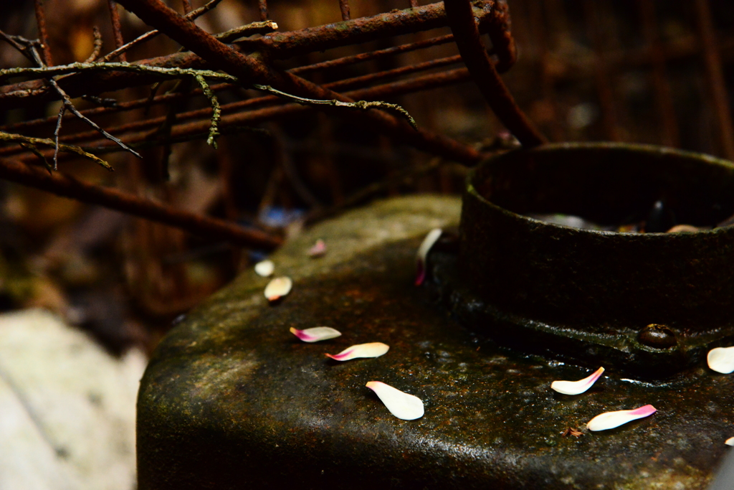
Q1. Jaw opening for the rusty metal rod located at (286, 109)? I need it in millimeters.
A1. 4 millimeters

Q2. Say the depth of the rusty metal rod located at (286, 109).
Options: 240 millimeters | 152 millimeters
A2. 240 millimeters

